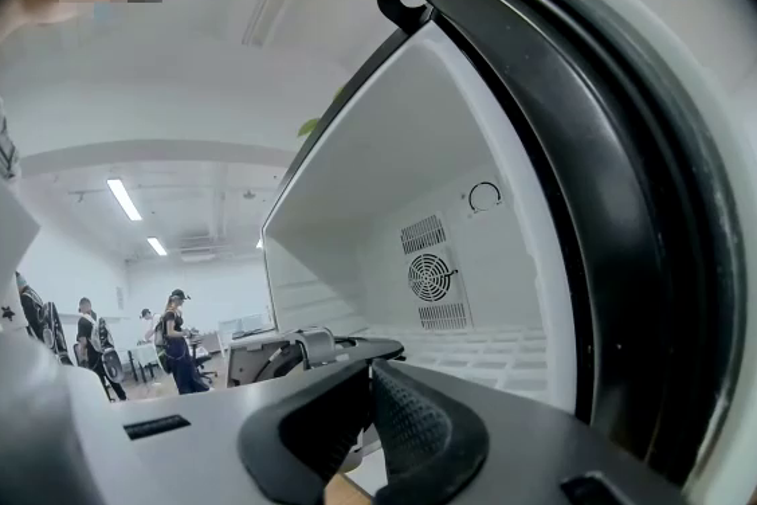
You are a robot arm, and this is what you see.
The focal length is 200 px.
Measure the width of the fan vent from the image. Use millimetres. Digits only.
74
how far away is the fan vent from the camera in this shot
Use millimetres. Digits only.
320
